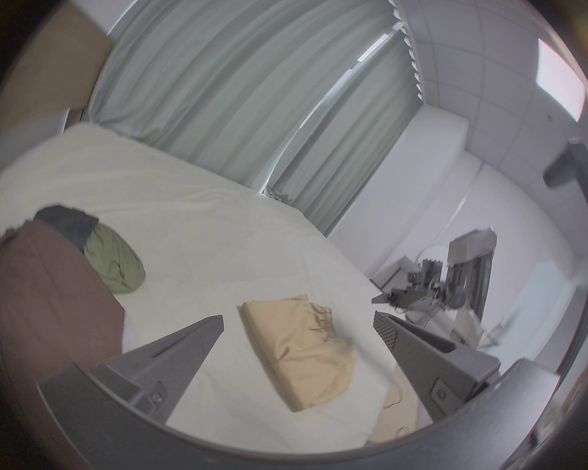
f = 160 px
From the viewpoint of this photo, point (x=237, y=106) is 0.9 meters away.
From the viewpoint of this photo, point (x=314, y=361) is 0.3 meters away.
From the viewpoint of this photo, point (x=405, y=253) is 2.3 meters away.
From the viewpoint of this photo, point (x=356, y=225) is 2.2 meters away.
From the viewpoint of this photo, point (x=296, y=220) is 1.4 meters away.
